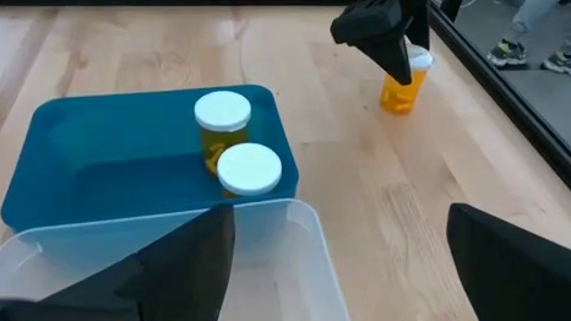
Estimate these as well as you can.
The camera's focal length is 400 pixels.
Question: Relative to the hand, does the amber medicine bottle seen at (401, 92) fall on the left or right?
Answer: Looks like right.

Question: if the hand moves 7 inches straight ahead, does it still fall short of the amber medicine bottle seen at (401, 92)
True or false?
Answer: true

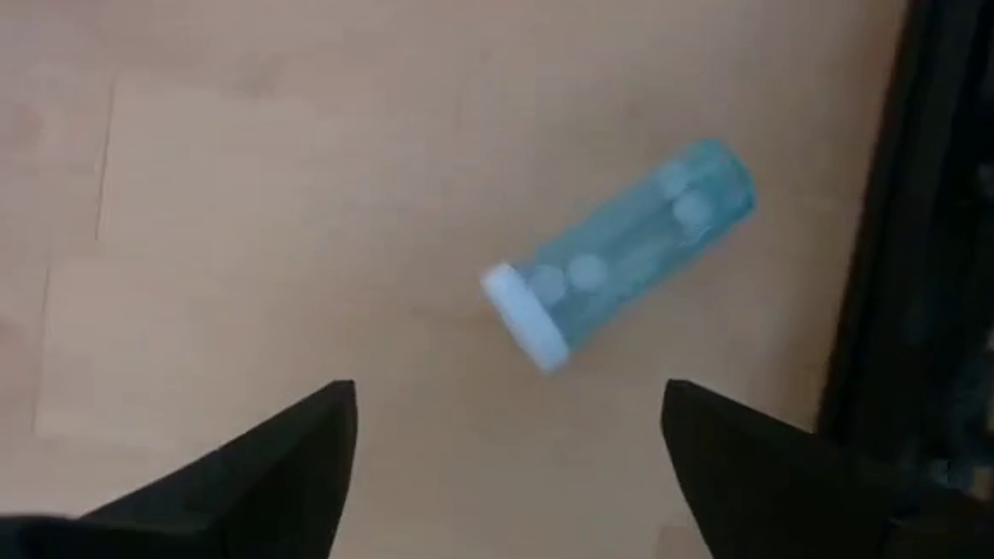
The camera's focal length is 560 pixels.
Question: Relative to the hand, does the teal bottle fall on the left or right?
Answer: Looks like right.

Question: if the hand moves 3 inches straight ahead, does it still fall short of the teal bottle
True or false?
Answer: false

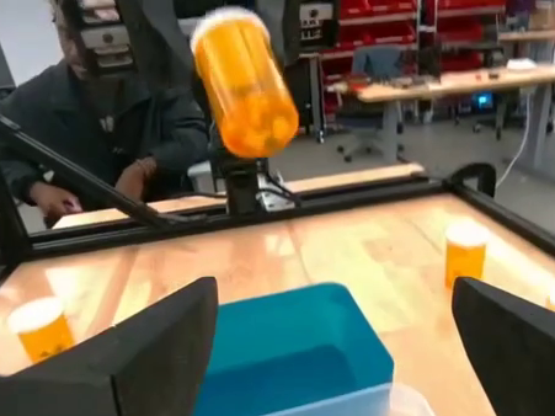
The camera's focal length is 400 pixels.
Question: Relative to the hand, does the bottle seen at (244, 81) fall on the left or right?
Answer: Looks like left.

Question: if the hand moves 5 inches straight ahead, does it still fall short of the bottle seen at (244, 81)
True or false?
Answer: false

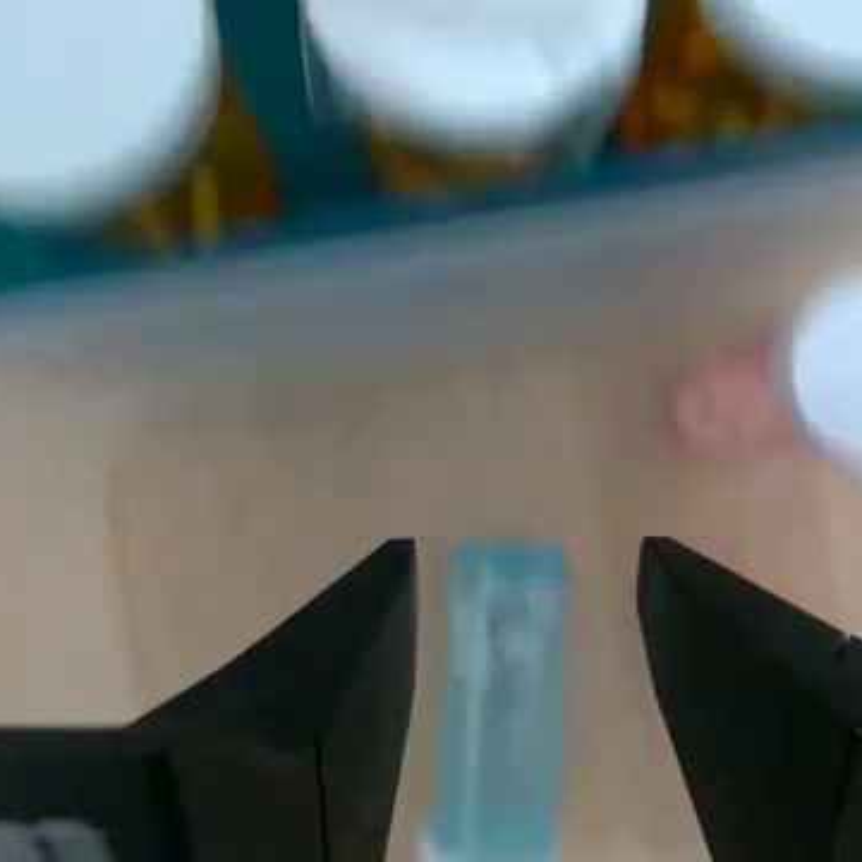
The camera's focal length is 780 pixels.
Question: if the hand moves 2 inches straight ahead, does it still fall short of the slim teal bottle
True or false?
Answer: false

